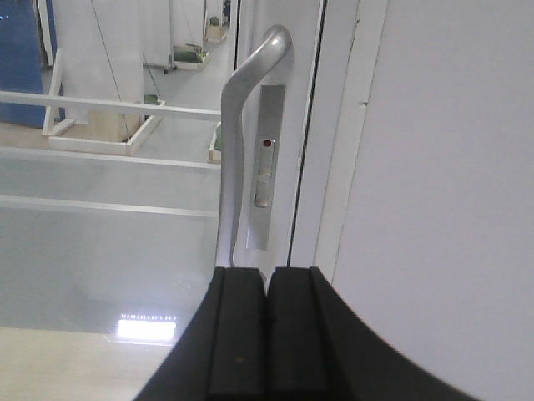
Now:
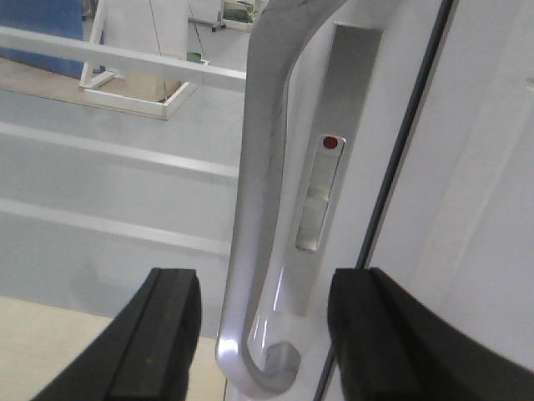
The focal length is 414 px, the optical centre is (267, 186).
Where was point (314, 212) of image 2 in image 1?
[263, 183]
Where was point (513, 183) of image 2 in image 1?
[364, 156]
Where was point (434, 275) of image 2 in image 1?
[335, 214]
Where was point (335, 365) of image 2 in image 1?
hidden
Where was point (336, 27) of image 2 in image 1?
[261, 86]
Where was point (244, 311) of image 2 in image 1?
[229, 240]
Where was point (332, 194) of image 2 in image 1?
[272, 171]
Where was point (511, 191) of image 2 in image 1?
[364, 160]
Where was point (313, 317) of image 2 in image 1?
[270, 250]
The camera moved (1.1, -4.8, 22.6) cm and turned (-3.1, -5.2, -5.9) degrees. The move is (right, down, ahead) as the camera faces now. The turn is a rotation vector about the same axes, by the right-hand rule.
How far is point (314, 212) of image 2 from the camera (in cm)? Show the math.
In image 1: (263, 183)
Lens distortion: small
Corrected for the turn = (263, 183) rotated by (3.1, 5.2, 5.9) degrees = (302, 162)
Shift in y = 162 - 212 = -50 px
Pixels from centre = 162 - 186 = -24 px
Depth = (focal length · move down - pixels from centre · move ahead) / shift = (414 · (-4.8) - (-24) · 22.6) / (-50) = (-1987.2 - (-542.4)) / (-50) = -1444.8 / (-50) = 28.9 cm
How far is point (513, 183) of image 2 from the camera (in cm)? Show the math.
In image 1: (364, 156)
Lens distortion: small
Corrected for the turn = (364, 156) rotated by (3.1, 5.2, 5.9) degrees = (409, 145)
Shift in x = 409 - 513 = -104 px
Pixels from centre = 409 - 267 = 142 px
Depth = (focal length · move right - pixels from centre · move ahead) / shift = (414 · 1.1 - 142 · 22.6) / (-104) = (455.4 - 3209.2) / (-104) = -2753.8 / (-104) = 26.5 cm
